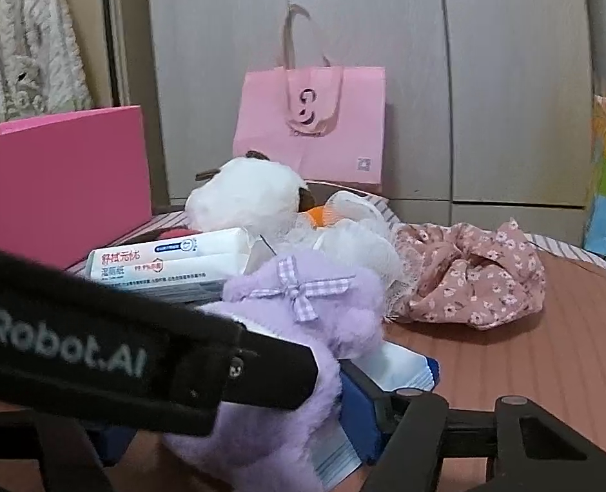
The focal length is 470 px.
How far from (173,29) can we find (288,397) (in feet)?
3.734

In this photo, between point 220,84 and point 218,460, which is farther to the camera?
point 220,84

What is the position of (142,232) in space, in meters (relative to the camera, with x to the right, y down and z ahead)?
(-0.140, -0.012, 0.405)

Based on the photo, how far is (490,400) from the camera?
7.22 inches

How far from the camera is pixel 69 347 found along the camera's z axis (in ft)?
0.175

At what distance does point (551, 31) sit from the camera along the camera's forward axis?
887 millimetres

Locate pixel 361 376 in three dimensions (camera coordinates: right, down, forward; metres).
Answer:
(0.017, 0.037, 0.135)

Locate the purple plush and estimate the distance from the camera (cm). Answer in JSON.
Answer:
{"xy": [296, 312], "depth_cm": 14.3}

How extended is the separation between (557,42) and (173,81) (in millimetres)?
908

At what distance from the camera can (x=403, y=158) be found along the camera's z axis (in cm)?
105.2

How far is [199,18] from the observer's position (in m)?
1.033

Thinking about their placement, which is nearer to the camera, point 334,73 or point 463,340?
point 463,340

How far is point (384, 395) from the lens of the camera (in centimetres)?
11.2

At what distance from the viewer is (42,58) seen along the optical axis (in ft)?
3.545

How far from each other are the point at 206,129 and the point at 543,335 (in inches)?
39.86

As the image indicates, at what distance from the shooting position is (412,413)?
0.093 metres

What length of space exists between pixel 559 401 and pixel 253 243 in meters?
0.151

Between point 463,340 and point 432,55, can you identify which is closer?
point 463,340
